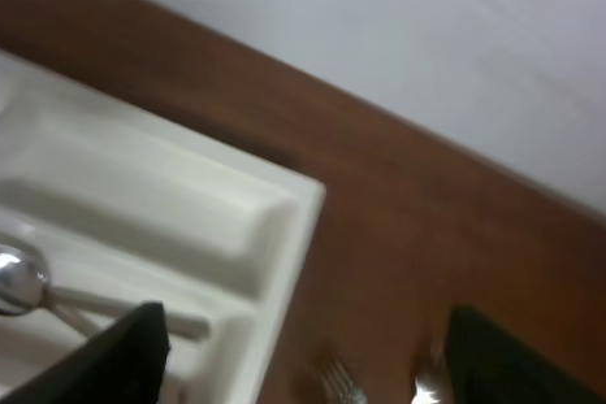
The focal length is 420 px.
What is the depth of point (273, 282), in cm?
32.6
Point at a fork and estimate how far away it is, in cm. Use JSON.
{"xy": [341, 382], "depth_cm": 35.9}
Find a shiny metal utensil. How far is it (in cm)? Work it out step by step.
Pixel: (0, 273)
Edge pixels: (22, 315), (37, 253)
Size in the image = sqrt((37 - 22)**2 + (315 - 253)**2) = 64 px
True size ~ 4.6 cm
Depth = focal length * true size / size in the image = 420 * 4.6 / 64 = 30.2 cm
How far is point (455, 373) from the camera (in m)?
0.088
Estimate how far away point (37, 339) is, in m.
0.310
